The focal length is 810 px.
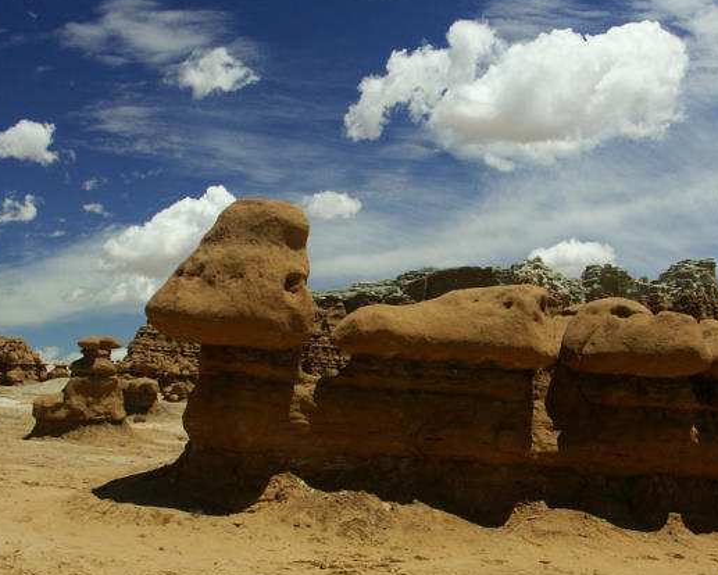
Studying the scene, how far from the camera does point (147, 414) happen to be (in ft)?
76.9

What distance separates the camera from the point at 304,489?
9.12 metres

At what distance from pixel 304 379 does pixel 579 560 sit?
367cm

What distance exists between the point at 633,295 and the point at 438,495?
79.0ft

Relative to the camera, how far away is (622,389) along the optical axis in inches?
371

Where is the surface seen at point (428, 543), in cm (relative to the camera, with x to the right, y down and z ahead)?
(74, 274, 846)

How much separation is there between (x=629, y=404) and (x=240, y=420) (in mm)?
4594

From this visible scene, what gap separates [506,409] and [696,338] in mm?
2391

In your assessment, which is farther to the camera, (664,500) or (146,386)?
(146,386)

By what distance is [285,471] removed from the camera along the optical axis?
30.5ft

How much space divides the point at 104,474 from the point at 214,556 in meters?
5.62

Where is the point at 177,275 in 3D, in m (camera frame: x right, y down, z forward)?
(-2.01, -0.11, 9.40)

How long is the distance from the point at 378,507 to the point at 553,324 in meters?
3.14

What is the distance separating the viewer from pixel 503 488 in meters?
9.20

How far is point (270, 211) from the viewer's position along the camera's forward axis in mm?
9656

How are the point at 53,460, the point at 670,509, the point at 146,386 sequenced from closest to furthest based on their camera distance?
the point at 670,509 < the point at 53,460 < the point at 146,386

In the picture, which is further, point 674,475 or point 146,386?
point 146,386

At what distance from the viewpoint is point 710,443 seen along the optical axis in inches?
377

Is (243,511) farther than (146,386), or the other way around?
(146,386)

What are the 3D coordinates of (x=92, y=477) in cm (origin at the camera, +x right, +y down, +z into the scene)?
(-396, 286, 1245)

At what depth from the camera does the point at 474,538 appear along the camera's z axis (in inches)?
341

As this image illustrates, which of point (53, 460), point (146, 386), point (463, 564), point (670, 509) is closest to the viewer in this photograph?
point (463, 564)

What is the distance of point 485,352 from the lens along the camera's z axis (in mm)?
9052
